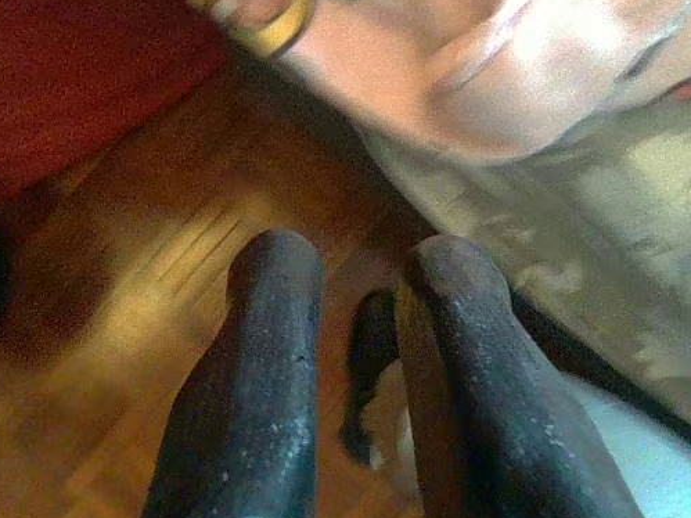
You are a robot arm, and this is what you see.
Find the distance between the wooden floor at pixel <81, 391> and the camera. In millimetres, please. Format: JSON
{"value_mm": 651}
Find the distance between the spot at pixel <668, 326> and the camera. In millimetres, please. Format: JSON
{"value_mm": 352}
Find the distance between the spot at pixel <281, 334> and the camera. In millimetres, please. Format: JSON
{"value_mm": 71}
